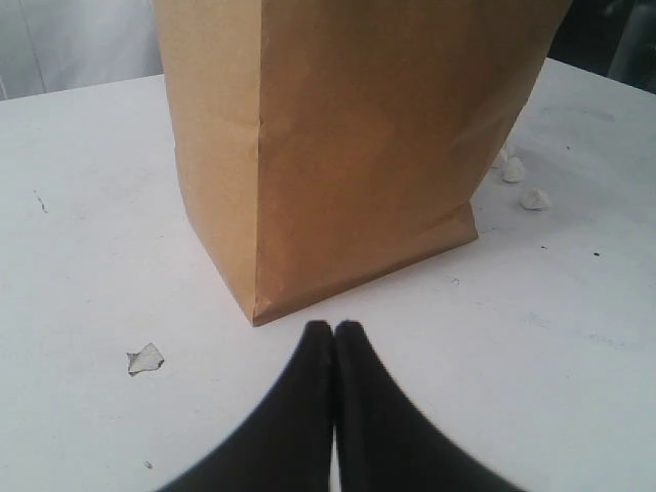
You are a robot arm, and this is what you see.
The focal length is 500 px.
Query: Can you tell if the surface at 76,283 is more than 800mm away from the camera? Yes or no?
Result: no
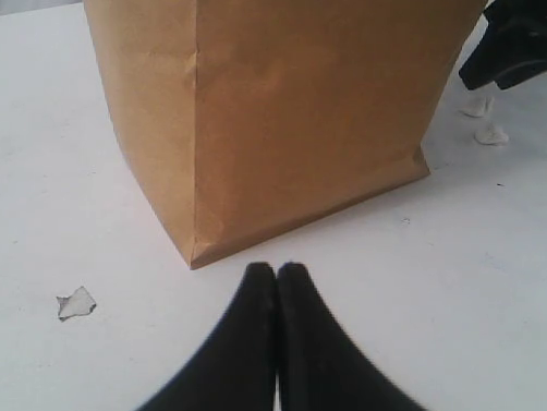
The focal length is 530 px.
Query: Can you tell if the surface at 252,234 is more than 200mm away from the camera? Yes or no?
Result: yes
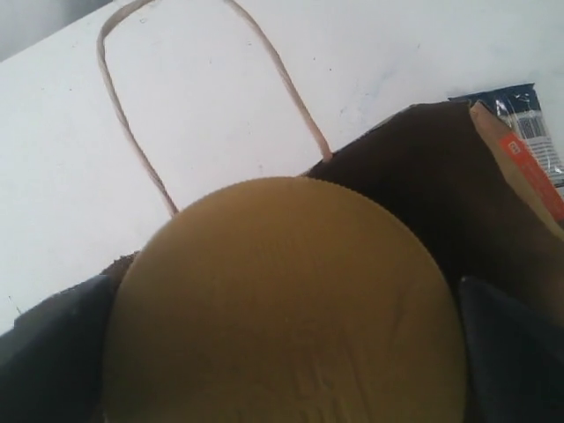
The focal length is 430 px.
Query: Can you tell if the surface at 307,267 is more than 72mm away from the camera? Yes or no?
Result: yes
